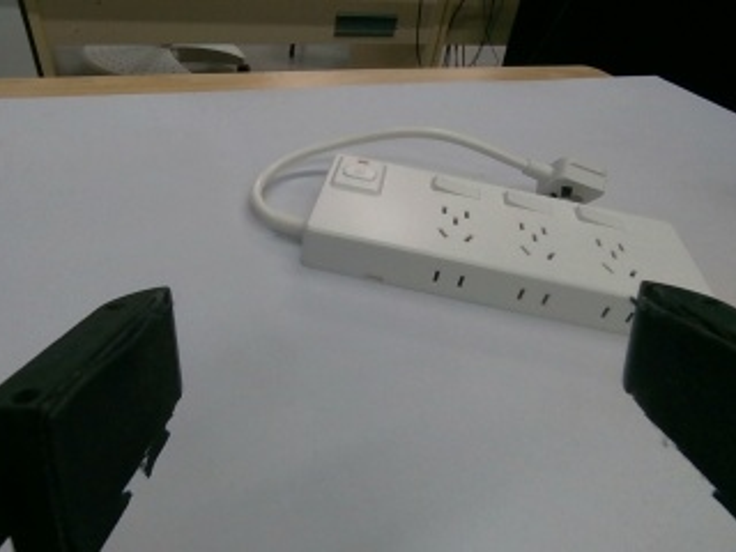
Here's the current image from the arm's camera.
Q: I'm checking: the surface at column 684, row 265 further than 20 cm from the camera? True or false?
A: True
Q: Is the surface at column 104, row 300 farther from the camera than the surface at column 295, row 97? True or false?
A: False
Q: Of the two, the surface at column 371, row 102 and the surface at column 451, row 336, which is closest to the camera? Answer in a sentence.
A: When the surface at column 371, row 102 and the surface at column 451, row 336 are compared by distance to the camera, the closer is the surface at column 451, row 336.
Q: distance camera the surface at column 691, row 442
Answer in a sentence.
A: The z-distance from the camera to the surface at column 691, row 442 is 8 cm.
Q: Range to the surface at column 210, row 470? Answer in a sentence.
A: The picture puts the surface at column 210, row 470 at a depth of 17 cm.
